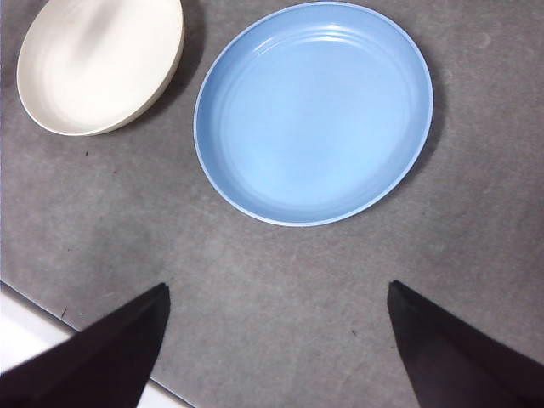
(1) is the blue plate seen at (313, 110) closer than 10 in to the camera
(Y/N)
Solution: N
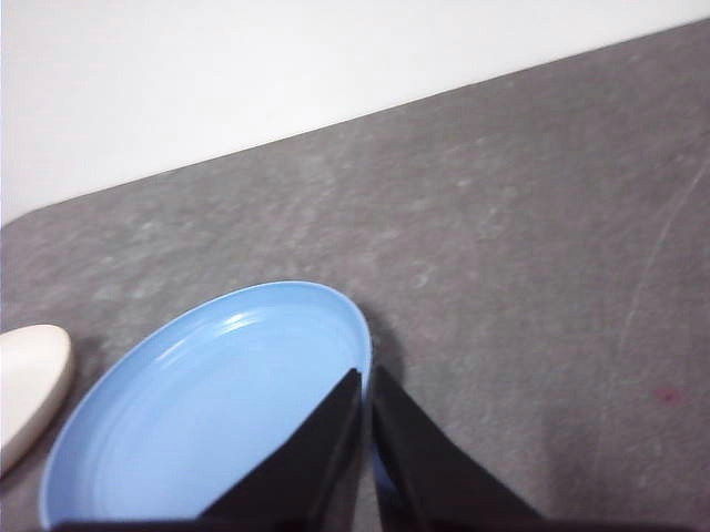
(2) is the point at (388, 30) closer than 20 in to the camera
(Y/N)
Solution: N
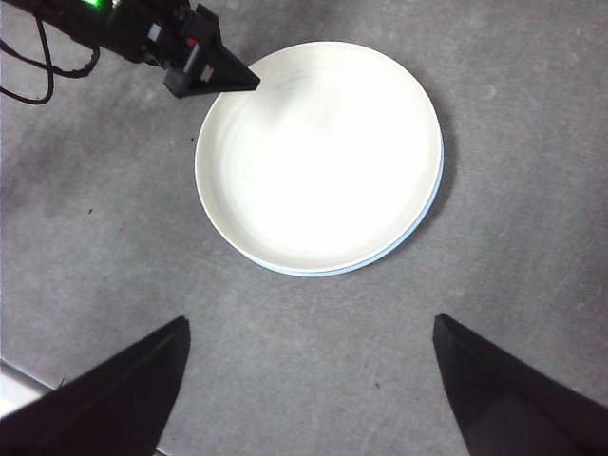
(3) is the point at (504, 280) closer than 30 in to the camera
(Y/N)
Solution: Y
